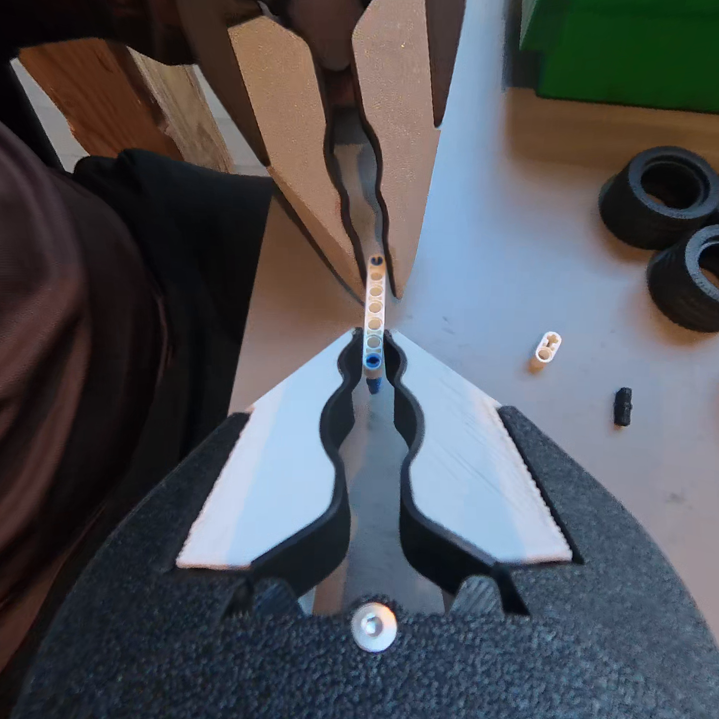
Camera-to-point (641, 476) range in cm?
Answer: The camera is 15.3 cm from point (641, 476).
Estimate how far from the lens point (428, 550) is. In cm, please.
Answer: Depth: 6.9 cm.
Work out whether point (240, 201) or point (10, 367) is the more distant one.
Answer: Point (240, 201) is the farther one.
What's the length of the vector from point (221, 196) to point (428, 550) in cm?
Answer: I'd say 35.2 cm.
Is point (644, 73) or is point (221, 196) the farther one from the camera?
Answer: That's point (221, 196).
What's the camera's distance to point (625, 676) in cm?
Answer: Point (625, 676) sits about 4.4 cm away.
